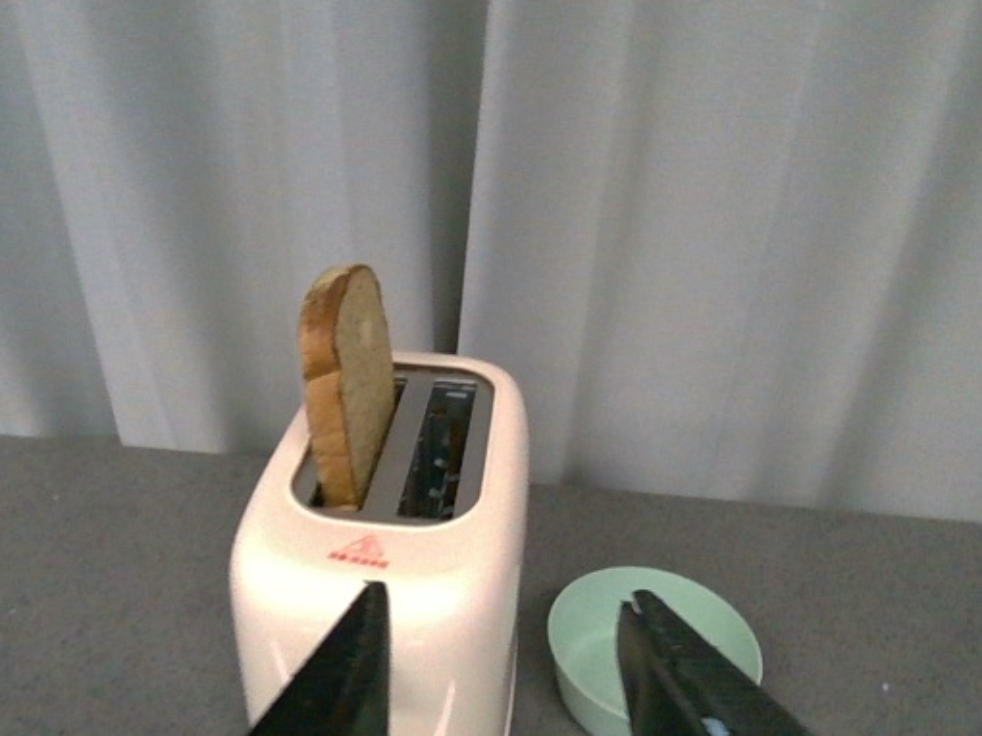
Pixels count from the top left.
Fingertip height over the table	0.291 m.
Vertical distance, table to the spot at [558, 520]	0.000 m.
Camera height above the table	0.362 m.
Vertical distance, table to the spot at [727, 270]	0.201 m.
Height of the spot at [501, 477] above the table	0.164 m.
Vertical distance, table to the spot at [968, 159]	0.280 m.
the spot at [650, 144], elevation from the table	0.279 m.
